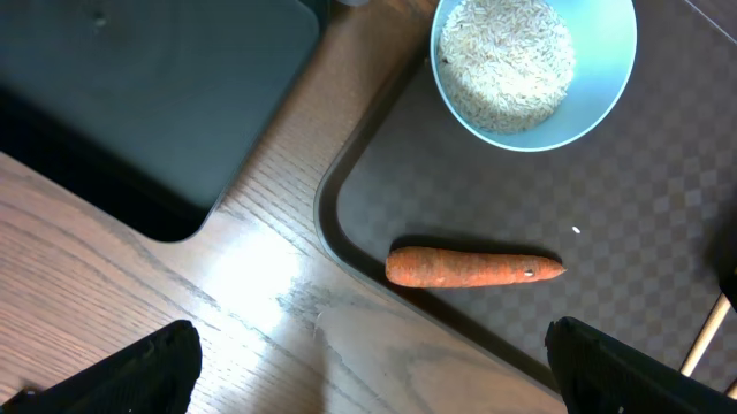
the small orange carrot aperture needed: 2cm
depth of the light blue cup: 23cm
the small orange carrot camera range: 25cm
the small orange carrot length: 13cm
